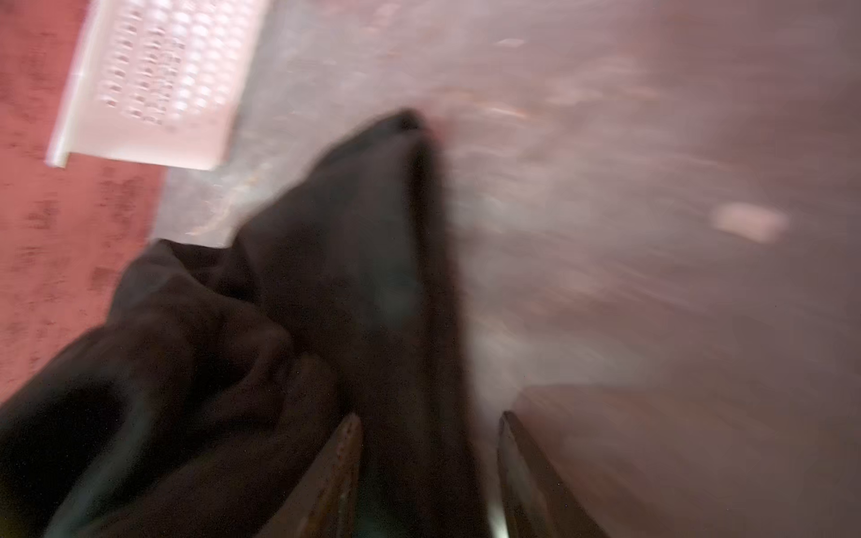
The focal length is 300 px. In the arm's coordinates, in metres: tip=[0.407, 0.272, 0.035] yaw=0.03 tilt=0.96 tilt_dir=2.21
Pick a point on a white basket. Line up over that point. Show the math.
White basket: pixel (149, 84)
Where the gripper would land: (445, 425)
Error right in the image: about -0.230 m
Error up in the image: about 0.216 m
Image right, in the arm's axes = (cos(yaw), sin(yaw)) = (cos(0.03), sin(0.03)) = (1.000, 0.030)
Image up, in the arm's axes = (-sin(yaw), cos(yaw)) = (-0.030, 1.000)
Move = error right * image right + error up * image up = -0.230 * (1.000, 0.030) + 0.216 * (-0.030, 1.000) = (-0.236, 0.209) m
New position = tip + move = (0.407, 0.272) + (-0.236, 0.209) = (0.171, 0.481) m
Length of the move = sqrt((-0.236)^2 + 0.209^2) = 0.315 m
Already lined up (within 0.02 m)? 0.315 >= 0.02, so no
